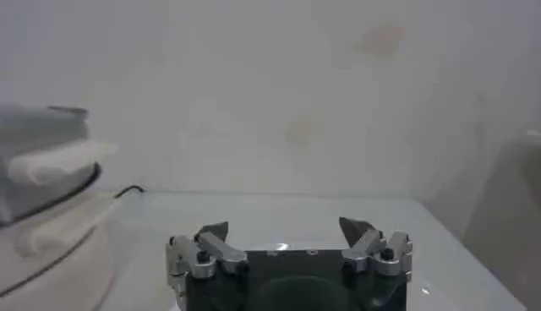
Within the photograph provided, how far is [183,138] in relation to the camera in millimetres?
598

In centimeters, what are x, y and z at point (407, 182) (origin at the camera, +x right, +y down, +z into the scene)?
(29.6, 5.1, 60.0)

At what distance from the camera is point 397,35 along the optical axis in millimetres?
506

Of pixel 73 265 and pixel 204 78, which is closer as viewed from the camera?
pixel 73 265

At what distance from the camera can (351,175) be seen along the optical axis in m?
0.601

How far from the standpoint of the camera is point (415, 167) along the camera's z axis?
1.929 feet

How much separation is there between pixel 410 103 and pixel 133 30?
566 mm

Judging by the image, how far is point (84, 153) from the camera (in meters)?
0.248

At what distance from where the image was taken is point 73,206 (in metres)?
0.263

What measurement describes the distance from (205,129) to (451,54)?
1.652ft

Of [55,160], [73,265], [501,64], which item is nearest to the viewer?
[55,160]

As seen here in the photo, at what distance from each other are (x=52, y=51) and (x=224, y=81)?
0.362m

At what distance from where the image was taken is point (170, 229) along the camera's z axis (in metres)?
0.487

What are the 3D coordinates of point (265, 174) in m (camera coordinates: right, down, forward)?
(-0.017, 0.033, 0.612)

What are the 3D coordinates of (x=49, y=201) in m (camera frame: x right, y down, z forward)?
(-0.200, 0.038, 0.244)

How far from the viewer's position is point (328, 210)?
1.823 ft

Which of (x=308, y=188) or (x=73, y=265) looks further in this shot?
(x=308, y=188)

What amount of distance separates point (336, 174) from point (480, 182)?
1.030ft

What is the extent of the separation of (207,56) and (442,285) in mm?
539

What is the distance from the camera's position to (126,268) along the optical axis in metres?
0.390

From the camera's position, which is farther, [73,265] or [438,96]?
[438,96]

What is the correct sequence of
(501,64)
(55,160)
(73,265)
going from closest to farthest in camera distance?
(55,160) < (73,265) < (501,64)

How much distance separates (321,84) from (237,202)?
29.9cm
